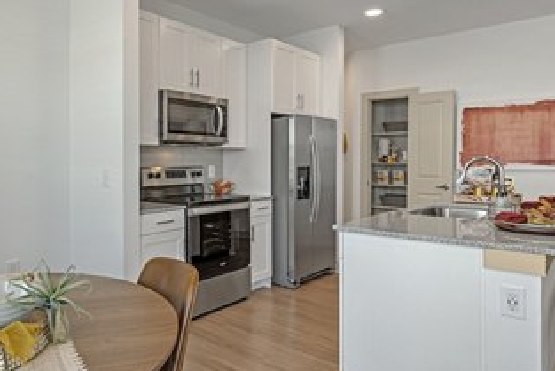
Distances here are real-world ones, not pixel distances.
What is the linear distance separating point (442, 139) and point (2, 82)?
4.92 meters

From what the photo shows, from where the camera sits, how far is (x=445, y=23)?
5.50 m

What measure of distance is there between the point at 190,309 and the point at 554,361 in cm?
177

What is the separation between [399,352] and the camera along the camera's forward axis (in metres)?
2.24

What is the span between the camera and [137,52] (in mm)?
2920

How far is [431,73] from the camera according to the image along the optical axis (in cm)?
604

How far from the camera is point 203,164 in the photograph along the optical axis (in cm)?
460

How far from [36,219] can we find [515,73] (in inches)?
205

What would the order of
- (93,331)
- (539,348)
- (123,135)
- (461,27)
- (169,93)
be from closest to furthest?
(93,331) < (539,348) < (123,135) < (169,93) < (461,27)

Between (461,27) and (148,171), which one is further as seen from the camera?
(461,27)

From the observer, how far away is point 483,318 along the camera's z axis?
202 cm

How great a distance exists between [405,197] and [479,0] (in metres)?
2.53

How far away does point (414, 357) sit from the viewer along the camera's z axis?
7.21 feet

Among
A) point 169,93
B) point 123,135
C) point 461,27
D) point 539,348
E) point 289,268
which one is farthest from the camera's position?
point 461,27

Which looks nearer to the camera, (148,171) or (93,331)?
(93,331)

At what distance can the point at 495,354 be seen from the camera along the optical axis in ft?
6.55

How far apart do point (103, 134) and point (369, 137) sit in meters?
4.22

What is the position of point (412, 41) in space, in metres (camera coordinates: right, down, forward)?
(1.59, -1.79, 6.12)

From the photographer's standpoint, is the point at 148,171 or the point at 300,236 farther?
the point at 300,236

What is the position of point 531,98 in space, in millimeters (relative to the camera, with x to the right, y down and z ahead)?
(2607, -923, 5508)

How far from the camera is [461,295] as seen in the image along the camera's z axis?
6.81 ft

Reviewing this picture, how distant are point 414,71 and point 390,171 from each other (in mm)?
1299

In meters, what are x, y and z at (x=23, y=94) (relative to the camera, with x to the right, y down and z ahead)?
(-1.77, -0.64, 2.83)
